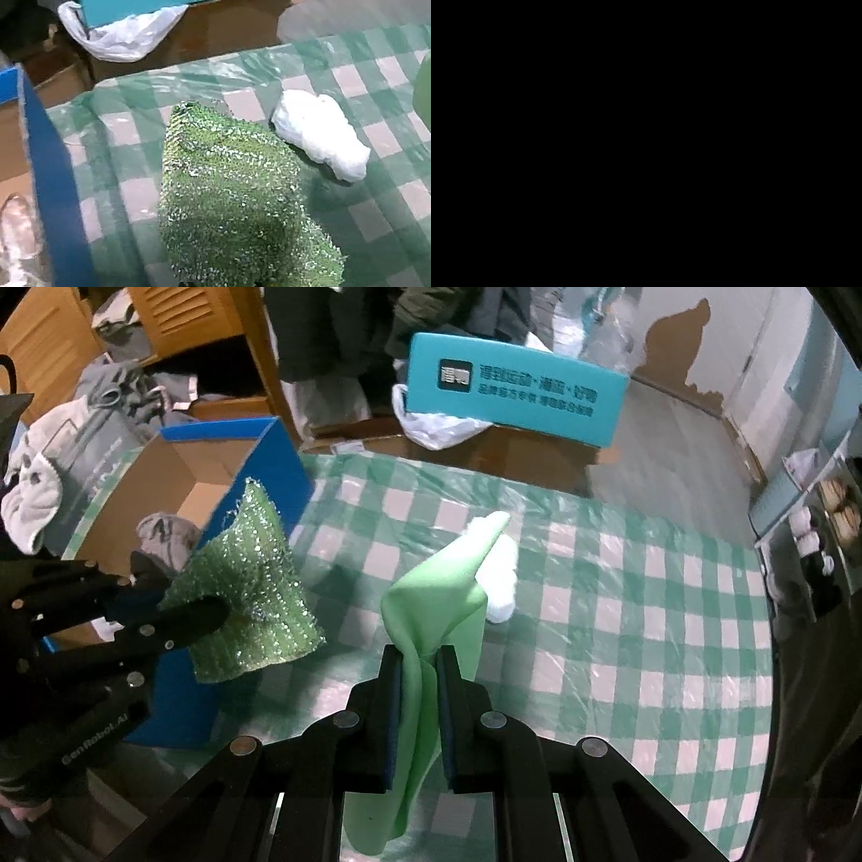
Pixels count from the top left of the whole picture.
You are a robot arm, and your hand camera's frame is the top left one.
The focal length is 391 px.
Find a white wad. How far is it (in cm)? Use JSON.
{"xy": [320, 132], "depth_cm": 30.6}
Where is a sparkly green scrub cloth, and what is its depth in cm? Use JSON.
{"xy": [245, 210], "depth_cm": 11.6}
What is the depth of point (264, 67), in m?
0.36
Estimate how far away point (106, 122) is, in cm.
31.7
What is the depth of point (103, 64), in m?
0.59
